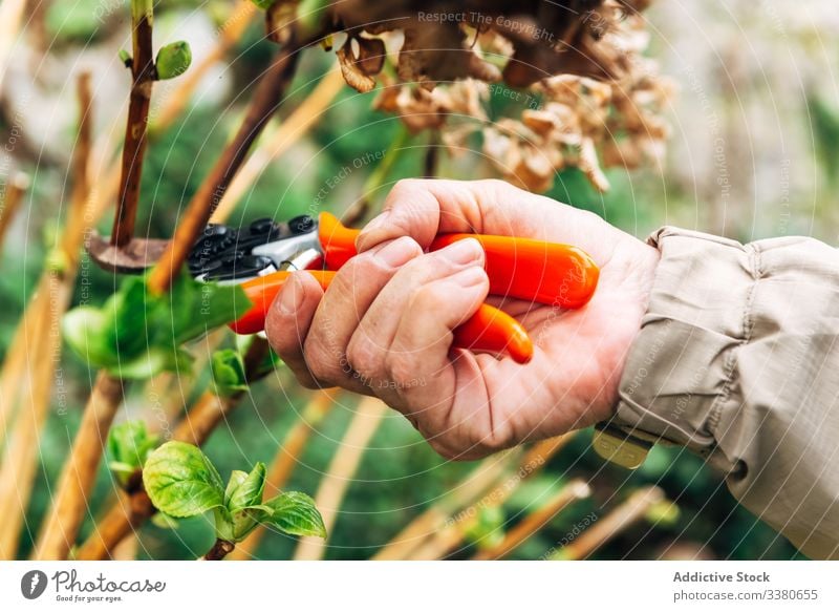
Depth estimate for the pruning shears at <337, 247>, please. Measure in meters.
0.445
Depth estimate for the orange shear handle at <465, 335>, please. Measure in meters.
0.426
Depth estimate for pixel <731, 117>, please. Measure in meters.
0.497
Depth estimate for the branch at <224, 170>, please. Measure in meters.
0.411
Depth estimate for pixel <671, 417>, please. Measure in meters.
0.432
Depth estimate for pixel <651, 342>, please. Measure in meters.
0.432
